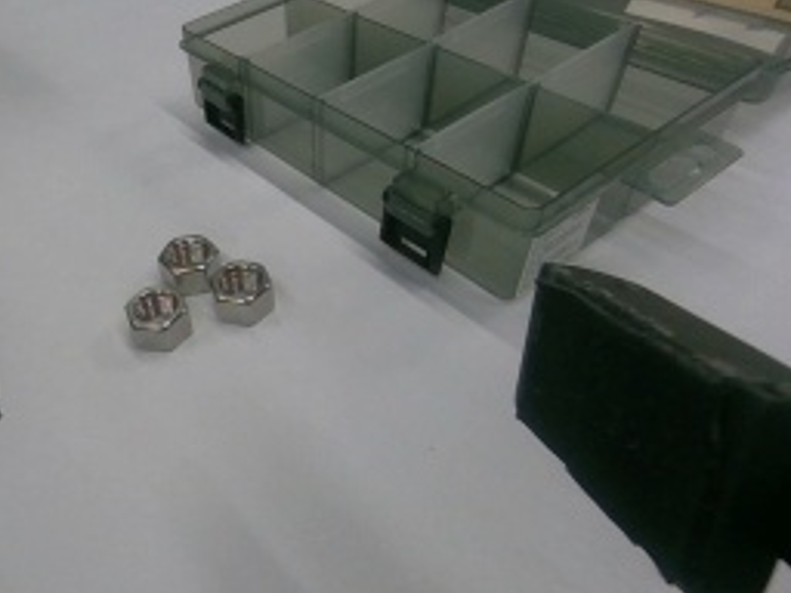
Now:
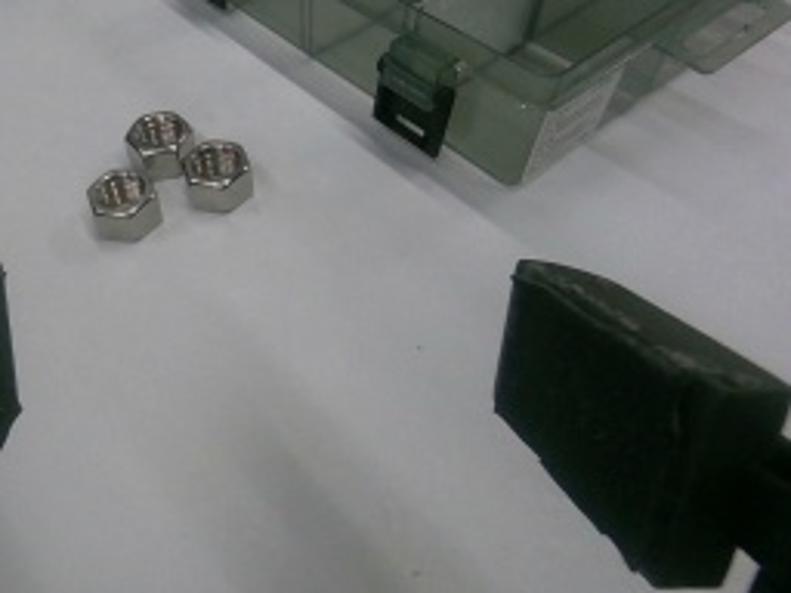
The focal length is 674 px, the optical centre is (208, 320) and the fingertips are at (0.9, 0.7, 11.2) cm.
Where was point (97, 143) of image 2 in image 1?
[132, 263]
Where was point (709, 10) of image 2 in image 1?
[667, 151]
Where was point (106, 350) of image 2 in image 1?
[143, 451]
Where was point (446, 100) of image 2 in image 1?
[444, 227]
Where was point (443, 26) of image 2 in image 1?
[437, 165]
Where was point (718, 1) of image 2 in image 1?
[675, 143]
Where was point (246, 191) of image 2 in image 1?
[268, 306]
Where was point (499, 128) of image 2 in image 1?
[492, 249]
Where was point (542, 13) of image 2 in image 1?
[525, 148]
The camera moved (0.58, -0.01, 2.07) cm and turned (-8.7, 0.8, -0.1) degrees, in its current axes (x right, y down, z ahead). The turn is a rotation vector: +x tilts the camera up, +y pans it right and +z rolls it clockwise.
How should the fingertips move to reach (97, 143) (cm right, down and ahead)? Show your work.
In image 1: (132, 263)
Lens distortion: small
Without the rotation = (132, 263) rotated by (8.7, -0.8, 0.1) degrees = (121, 157)
Shift in x = 121 - 97 = 24 px
Pixels from centre = 121 - 208 = -87 px
Depth = (focal length * move right - pixels from centre * move ahead) / shift = (674 * 0.58 - (-87) * 2.07) / 24 = (390.92 - (-180.09)) / 24 = 571.01 / 24 = 23.8 cm
Right of the camera = (x - centre x) * depth / focal length = (97 - 208) * 23.8 / 674 = -3.9 cm
Down from the camera = (y - centre y) * depth / focal length = (143 - 320) * 23.8 / 674 = -6.3 cm
From the fingertips = (right, down, depth) - fingertips = (-3.9, -6.3, 23.8) - (0.9, 0.7, 11.2) = (-4.8, -7.0, 12.6) cm
Is that point where the fingertips would close? no
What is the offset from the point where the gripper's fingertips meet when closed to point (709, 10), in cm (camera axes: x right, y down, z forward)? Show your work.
In image 1: (667, 151)
Lens distortion: small
Without the rotation = (667, 151) rotated by (8.7, -0.8, 0.1) degrees = (677, 40)
Shift in x = 677 - 709 = -32 px
Pixels from centre = 677 - 208 = 469 px
Depth = (focal length * move right - pixels from centre * move ahead) / shift = (674 * 0.58 - 469 * 2.07) / (-32) = (390.92 - 970.83) / (-32) = -579.91 / (-32) = 18.1 cm
Right of the camera ≈ 13.6 cm
Down from the camera ≈ -8.4 cm
From the fingertips = (right, down, depth) - fingertips = (13.6, -8.4, 18.1) - (0.9, 0.7, 11.2) = (12.7, -9.1, 6.9) cm
Is that point where the fingertips would close? no
